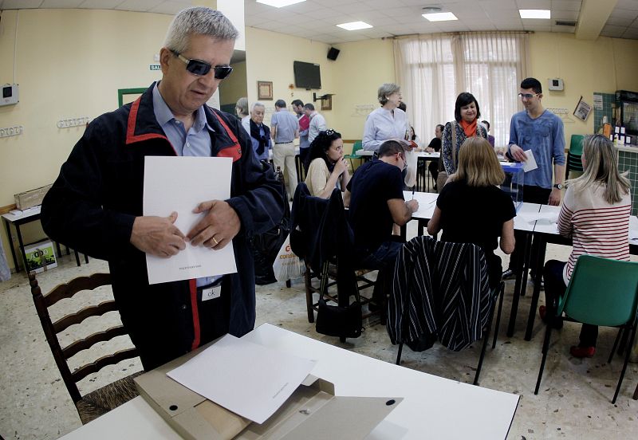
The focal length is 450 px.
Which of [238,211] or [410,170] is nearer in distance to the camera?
[238,211]

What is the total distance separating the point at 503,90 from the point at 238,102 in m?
5.48

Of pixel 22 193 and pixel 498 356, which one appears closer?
pixel 498 356

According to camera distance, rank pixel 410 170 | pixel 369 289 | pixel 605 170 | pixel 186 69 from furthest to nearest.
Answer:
1. pixel 410 170
2. pixel 369 289
3. pixel 605 170
4. pixel 186 69

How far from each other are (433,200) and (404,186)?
44.5 inches

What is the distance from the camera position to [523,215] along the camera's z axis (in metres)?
3.07

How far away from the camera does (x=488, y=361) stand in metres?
2.62

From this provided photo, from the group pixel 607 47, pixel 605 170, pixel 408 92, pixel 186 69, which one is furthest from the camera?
pixel 408 92

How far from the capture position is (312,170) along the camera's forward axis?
3514 mm

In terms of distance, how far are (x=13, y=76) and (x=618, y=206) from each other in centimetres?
515

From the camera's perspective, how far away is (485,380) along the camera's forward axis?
8.02ft

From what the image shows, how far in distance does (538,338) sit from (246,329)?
227cm

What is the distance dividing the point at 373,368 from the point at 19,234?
422 centimetres

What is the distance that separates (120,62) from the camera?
5375mm

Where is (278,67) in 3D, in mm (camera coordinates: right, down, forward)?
(-777, -2947, 8680)

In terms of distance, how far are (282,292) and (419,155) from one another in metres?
4.49

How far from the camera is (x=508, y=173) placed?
3.49 metres

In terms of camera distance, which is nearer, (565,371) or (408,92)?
(565,371)

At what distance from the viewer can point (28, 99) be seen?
4520 millimetres

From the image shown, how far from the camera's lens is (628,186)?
2.38 meters

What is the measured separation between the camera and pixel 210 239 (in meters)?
1.05

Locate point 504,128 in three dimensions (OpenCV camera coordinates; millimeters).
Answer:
(3678, -1811, 8922)

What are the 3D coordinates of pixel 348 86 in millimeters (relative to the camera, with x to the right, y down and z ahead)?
(685, -3060, 10305)
